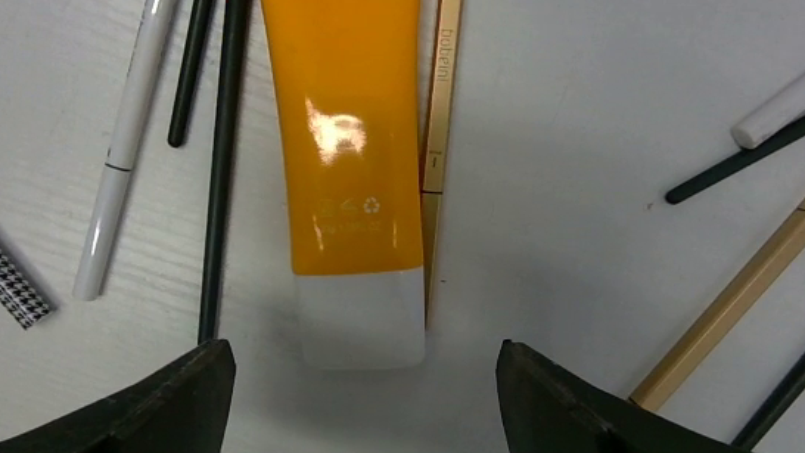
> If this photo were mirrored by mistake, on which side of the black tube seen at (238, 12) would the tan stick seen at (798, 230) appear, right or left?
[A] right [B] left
B
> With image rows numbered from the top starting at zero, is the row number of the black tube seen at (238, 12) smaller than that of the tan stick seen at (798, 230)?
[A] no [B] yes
B
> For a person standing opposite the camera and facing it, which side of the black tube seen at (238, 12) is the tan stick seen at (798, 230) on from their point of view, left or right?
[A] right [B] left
B
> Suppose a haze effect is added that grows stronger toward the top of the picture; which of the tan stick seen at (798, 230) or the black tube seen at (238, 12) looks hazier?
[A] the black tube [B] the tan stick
A
